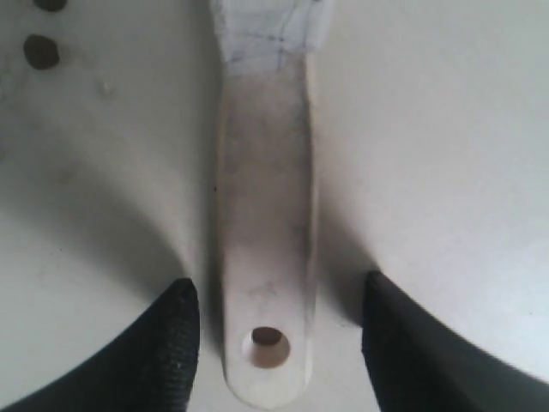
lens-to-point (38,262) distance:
4.8 inches
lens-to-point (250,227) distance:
4.2 inches
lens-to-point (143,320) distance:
3.6 inches
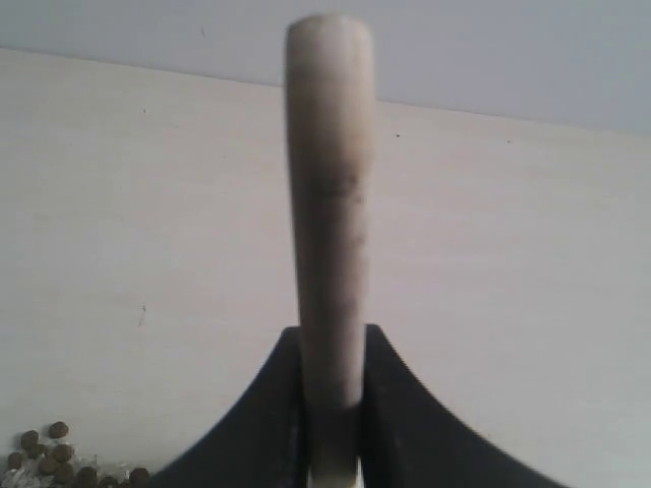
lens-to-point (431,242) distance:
14.7 inches
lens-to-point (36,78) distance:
17.4 inches
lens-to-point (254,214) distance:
14.4 inches
